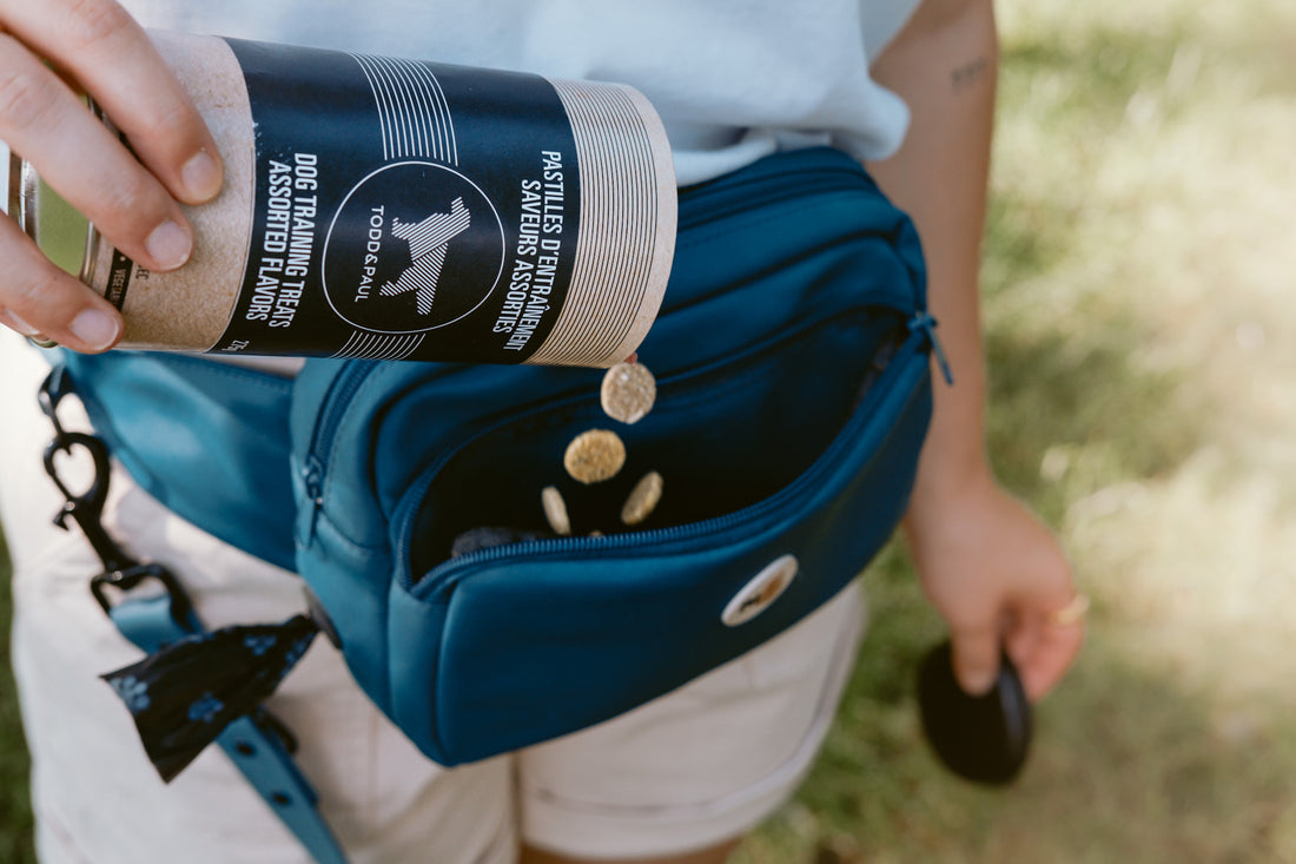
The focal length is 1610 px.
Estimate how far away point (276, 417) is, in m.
0.51
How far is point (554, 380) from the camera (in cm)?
48.7
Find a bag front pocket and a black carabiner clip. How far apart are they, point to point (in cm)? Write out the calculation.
Bag front pocket: at (689, 564), depth: about 50.9 cm
Black carabiner clip: at (87, 499), depth: about 51.0 cm
Offset in the image plane: about 19.2 cm
Depth offset = 51.0 - 50.9 = 0.1 cm
Straight-line distance = sqrt(offset in the image plane^2 + depth offset^2) = sqrt(19.2^2 + 0.1^2) = 19.2 cm
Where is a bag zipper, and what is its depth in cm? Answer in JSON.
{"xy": [646, 534], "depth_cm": 50.7}
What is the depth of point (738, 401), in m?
0.52
